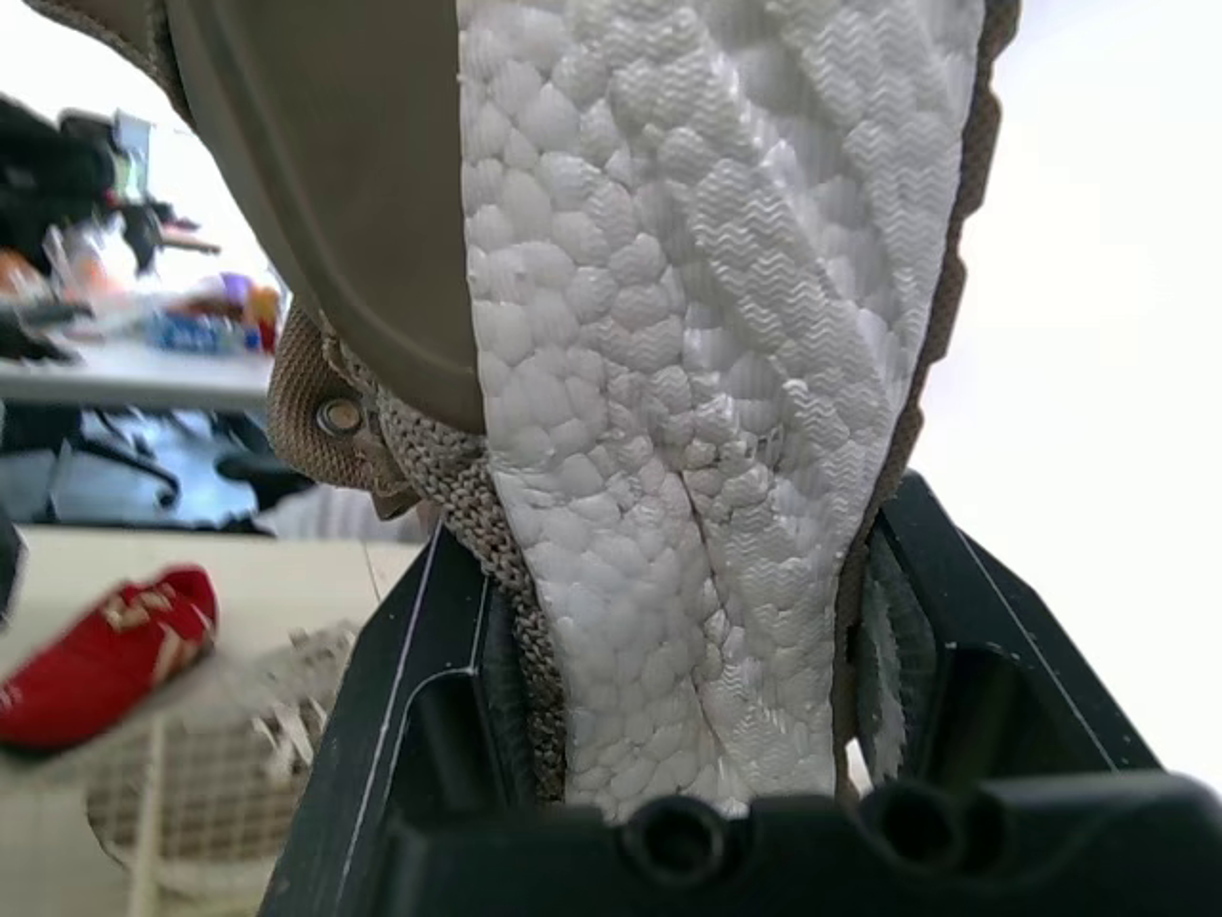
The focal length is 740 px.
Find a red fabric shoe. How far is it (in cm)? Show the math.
Location: (146, 631)
Edge pixels: (76, 623), (137, 702)
Span in the image = sqrt((137 - 76)**2 + (702 - 623)**2) = 100 px
Actual span ~ 6.4 cm
Depth = focal length * actual span / span in the image = 740 * 6.4 / 100 = 47.4 cm
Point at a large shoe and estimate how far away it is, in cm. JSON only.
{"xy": [617, 258], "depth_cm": 6.0}
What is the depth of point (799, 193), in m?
0.061
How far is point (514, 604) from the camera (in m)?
0.071
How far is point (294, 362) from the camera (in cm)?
8.3
